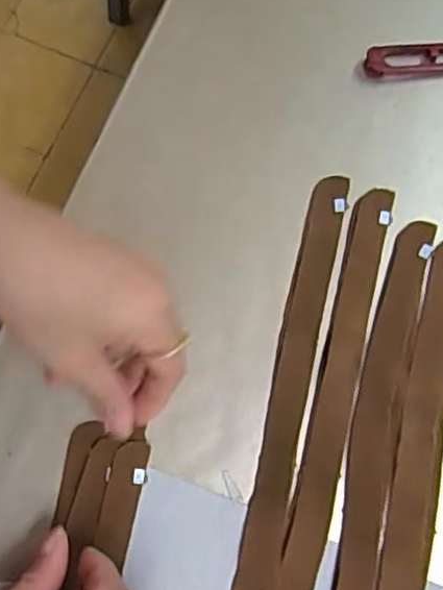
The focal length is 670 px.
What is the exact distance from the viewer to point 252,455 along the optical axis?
343 mm

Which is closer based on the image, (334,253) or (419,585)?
(419,585)

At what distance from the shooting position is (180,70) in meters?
0.41

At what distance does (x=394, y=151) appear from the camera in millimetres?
397

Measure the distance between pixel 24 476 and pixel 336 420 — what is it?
0.16 m

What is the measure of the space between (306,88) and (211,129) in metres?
0.06

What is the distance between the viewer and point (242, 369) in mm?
354

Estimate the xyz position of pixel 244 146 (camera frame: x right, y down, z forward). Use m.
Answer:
(0.013, -0.086, 0.395)

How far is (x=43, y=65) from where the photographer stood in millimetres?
1293

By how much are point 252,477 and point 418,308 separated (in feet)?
0.42

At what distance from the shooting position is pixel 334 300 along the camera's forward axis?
0.37 metres

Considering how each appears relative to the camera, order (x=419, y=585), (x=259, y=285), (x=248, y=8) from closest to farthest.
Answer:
(x=419, y=585) < (x=259, y=285) < (x=248, y=8)

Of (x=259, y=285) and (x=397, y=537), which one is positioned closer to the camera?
(x=397, y=537)

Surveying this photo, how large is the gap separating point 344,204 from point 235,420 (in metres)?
0.14

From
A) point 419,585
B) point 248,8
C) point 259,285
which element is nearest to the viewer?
point 419,585

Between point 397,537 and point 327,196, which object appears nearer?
point 397,537

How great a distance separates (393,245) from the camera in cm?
38.0

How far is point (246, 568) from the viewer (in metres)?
0.33

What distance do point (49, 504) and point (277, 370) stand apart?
0.14 m

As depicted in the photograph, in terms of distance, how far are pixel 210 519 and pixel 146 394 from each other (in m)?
0.07

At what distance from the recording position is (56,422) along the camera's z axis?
34.5 cm

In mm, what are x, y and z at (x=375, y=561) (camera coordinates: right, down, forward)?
(75, 131, 326)

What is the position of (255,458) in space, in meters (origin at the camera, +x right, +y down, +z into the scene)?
(0.017, 0.085, 0.342)
